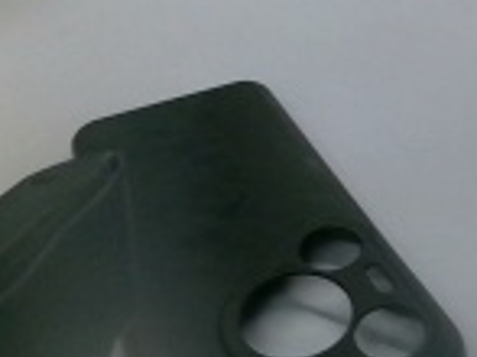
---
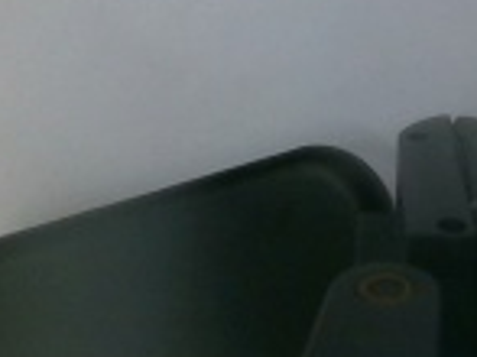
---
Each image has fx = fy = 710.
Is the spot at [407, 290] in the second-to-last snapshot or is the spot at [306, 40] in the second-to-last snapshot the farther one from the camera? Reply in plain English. Looking at the spot at [407, 290] in the second-to-last snapshot and the spot at [306, 40] in the second-to-last snapshot, the one further back is the spot at [306, 40] in the second-to-last snapshot.
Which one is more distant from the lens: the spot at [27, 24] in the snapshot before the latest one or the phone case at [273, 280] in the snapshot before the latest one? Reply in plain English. Given the spot at [27, 24] in the snapshot before the latest one and the phone case at [273, 280] in the snapshot before the latest one, the farther one from the lens is the spot at [27, 24] in the snapshot before the latest one.
